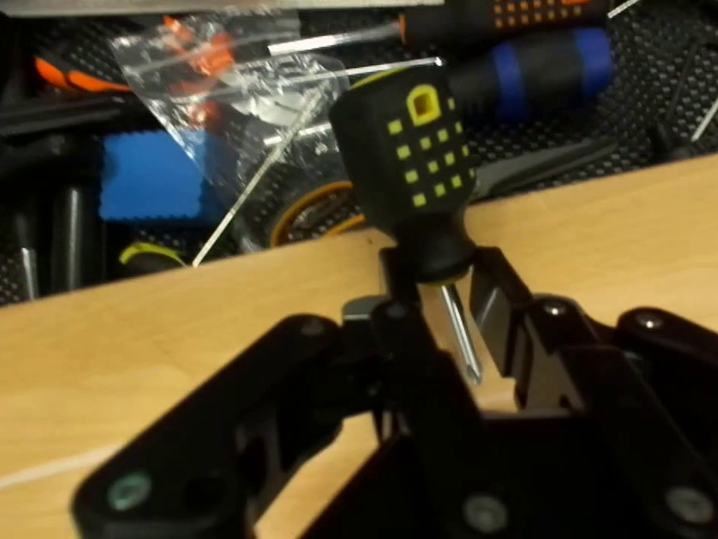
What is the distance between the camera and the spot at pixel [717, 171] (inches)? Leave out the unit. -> 7.6
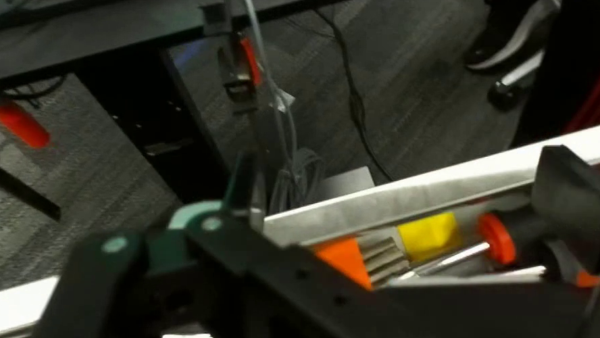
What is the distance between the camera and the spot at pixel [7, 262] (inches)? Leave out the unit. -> 46.5
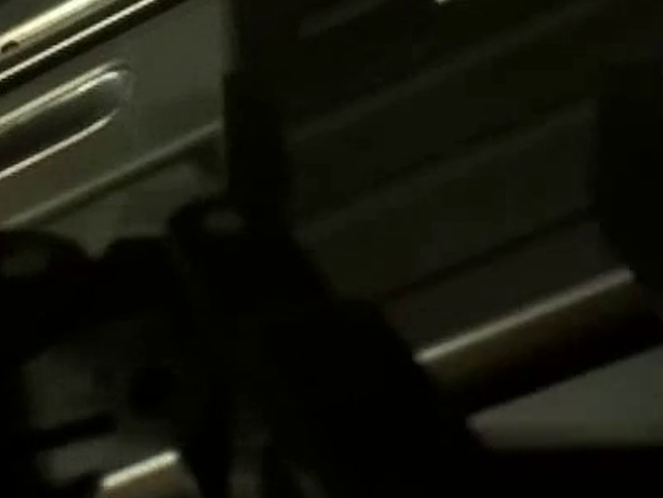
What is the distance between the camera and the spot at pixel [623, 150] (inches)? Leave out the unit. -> 6.5
